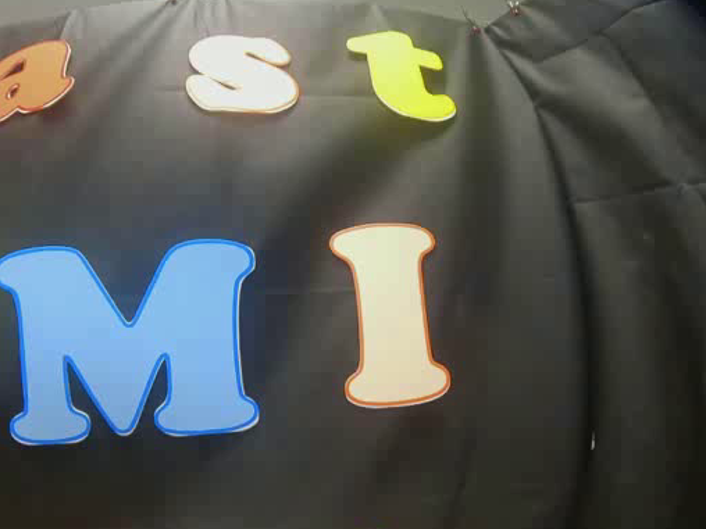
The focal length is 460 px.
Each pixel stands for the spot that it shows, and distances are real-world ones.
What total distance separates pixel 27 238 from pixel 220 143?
32.6 centimetres

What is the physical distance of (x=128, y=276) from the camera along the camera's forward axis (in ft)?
1.776

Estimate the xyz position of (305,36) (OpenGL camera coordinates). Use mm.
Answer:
(-63, 529, -793)

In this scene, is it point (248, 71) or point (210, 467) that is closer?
point (210, 467)

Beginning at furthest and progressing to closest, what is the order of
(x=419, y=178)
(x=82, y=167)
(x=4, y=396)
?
(x=419, y=178), (x=82, y=167), (x=4, y=396)

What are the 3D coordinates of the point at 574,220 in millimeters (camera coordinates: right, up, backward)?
(448, 124, -825)

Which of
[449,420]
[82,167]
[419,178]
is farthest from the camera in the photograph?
[419,178]

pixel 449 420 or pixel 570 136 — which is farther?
pixel 570 136

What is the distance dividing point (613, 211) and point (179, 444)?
86.9 centimetres

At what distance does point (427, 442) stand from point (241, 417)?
11.71 inches

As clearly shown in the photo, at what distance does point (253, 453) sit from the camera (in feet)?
1.762

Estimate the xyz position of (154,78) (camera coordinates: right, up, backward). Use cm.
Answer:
(-30.2, 37.7, -64.5)

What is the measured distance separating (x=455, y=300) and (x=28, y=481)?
0.721 metres

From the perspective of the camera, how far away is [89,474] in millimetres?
451

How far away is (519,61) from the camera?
3.192 feet

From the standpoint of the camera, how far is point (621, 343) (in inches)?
27.05

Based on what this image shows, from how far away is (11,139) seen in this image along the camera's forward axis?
1.757 feet

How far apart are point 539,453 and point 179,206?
0.736m

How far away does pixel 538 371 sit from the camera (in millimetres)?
714

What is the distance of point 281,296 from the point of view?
611 mm

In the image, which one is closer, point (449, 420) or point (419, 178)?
point (449, 420)

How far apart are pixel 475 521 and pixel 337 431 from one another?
326 mm

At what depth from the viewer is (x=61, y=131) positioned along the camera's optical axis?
566 mm
